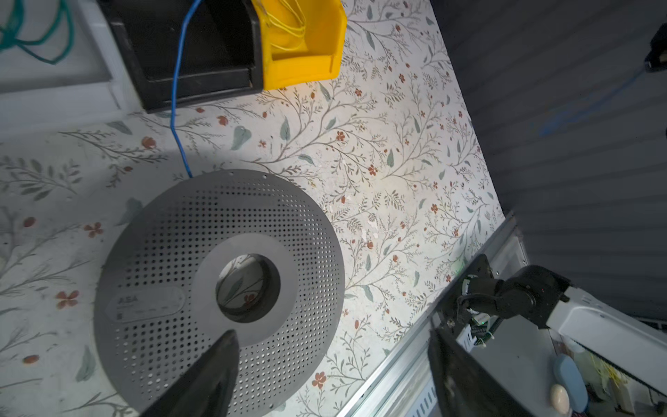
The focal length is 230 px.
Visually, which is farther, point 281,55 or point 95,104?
point 281,55

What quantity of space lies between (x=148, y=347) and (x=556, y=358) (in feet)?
3.131

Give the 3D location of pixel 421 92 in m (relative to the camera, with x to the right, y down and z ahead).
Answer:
(0.185, -0.229, 0.494)

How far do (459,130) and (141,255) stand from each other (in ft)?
2.022

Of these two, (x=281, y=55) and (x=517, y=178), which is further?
(x=517, y=178)

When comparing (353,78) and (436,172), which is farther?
(436,172)

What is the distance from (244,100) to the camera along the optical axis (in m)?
0.293

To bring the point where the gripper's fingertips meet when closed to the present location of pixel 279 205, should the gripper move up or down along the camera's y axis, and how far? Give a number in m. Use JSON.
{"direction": "up", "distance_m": 0.053}

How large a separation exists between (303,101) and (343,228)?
181 millimetres

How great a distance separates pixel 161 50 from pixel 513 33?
0.680 metres

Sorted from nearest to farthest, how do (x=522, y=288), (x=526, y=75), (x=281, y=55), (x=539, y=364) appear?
(x=281, y=55)
(x=522, y=288)
(x=526, y=75)
(x=539, y=364)

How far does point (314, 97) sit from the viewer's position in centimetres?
35.0

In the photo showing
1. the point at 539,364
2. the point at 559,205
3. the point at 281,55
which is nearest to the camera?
the point at 281,55

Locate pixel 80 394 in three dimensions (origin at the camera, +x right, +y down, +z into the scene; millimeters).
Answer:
(-206, 141, 190)

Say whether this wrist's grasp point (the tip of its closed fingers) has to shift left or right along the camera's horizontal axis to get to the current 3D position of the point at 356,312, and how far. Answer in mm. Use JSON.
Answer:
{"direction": "right", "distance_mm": 33}

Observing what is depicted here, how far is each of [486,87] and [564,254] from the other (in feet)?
1.468

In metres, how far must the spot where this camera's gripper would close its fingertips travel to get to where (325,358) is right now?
0.248

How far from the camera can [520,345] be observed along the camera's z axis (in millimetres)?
571

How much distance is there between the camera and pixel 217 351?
79 mm

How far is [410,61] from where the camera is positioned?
48.9 centimetres

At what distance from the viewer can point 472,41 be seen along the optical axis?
585 mm

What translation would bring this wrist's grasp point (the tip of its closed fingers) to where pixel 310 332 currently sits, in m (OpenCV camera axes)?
(-0.022, 0.062, 0.135)

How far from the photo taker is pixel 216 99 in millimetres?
251

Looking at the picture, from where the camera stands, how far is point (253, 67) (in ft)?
0.832

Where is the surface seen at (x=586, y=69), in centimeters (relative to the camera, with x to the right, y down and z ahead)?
(49.7, -25.7, 46.0)

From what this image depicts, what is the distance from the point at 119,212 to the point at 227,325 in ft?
0.473

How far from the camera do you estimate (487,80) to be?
23.22 inches
